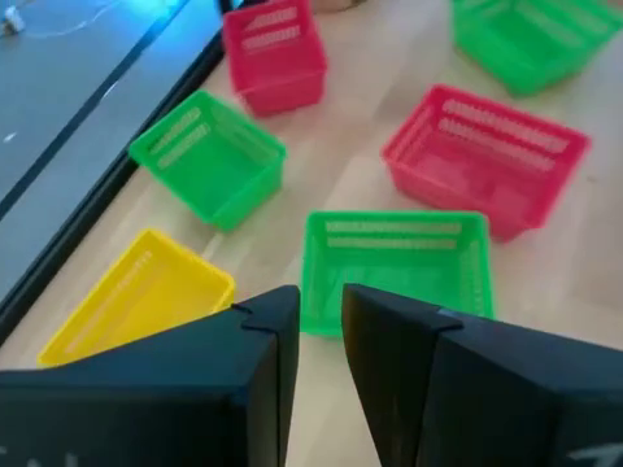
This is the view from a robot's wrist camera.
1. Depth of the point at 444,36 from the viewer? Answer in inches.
That's 22.9 inches.
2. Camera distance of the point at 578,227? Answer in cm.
Maybe 42.0 centimetres.
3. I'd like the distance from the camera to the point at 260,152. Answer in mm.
472 millimetres from the camera.
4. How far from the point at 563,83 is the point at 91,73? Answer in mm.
I get 2024 millimetres.
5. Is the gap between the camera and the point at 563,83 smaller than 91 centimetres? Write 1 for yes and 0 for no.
1
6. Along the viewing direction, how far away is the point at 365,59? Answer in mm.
It's 576 millimetres away.
